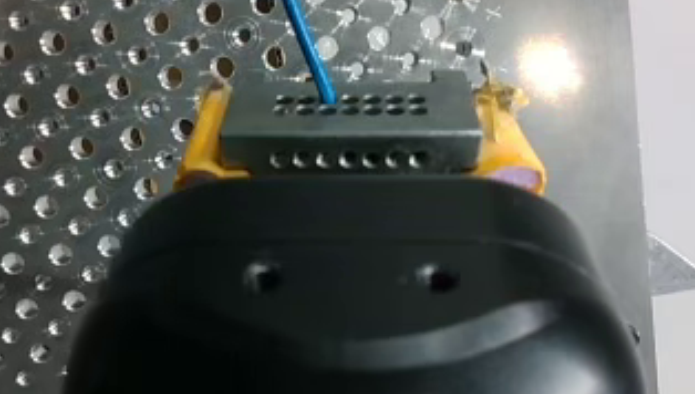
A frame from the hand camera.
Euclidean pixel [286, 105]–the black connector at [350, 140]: 1.7 cm.
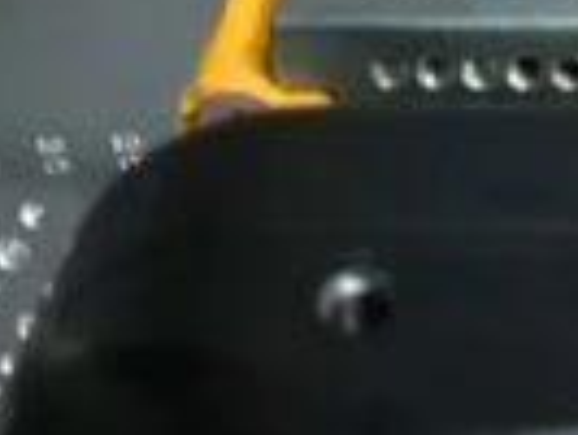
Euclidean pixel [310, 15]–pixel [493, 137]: 3.5 cm.
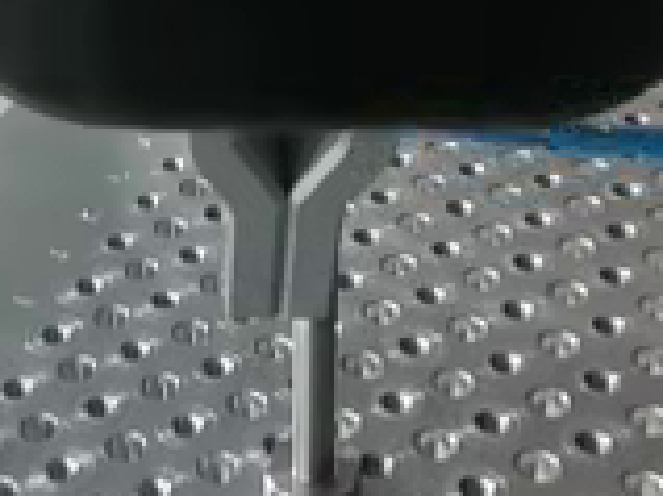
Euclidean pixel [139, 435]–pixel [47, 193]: 10.2 cm.
